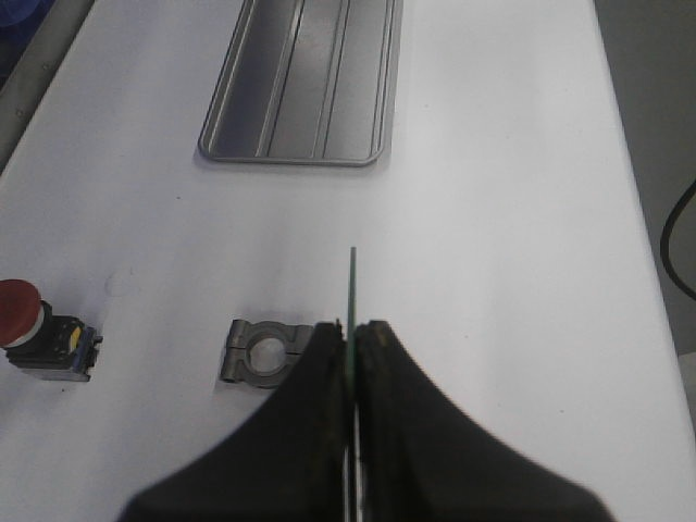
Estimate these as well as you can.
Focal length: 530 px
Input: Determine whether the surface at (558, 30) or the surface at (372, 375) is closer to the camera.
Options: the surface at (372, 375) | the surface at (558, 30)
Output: the surface at (372, 375)
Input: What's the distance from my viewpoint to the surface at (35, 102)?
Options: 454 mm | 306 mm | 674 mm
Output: 454 mm
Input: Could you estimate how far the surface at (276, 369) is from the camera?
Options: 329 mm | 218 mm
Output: 329 mm
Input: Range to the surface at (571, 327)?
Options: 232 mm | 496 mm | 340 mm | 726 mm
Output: 340 mm
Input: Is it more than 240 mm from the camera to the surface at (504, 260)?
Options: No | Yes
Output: Yes
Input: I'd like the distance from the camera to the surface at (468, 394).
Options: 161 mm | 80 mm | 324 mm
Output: 324 mm
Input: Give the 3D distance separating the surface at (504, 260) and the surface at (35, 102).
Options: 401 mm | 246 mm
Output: 401 mm
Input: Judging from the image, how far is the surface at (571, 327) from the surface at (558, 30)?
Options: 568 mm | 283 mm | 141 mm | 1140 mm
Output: 283 mm
